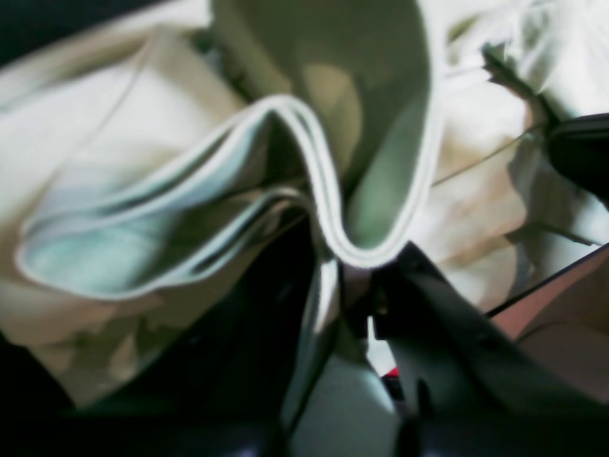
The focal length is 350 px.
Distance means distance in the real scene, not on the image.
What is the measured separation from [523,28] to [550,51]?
0.018 metres

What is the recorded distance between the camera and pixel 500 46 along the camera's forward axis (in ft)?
0.491

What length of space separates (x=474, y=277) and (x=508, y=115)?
3.55 inches

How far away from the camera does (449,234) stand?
0.180m

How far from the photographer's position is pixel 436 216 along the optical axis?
0.176 metres

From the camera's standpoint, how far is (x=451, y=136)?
16.4 cm

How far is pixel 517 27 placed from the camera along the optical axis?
0.147 m

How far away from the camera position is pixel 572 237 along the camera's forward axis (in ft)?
0.631

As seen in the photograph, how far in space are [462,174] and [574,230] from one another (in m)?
0.086

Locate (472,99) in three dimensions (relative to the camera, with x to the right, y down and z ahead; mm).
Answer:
(82, -64, 161)

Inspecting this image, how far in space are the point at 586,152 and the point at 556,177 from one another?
0.091 ft

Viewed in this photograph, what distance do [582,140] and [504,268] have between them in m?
0.080

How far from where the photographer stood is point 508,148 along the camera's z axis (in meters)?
0.173

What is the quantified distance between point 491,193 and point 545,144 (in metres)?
0.040

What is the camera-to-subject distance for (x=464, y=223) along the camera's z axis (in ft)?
0.590

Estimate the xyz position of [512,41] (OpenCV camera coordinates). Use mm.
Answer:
(97, -87, 150)

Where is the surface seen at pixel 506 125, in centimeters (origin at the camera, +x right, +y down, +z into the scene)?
(10.5, -5.4, 16.7)

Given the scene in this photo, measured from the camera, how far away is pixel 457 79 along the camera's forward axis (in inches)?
6.13
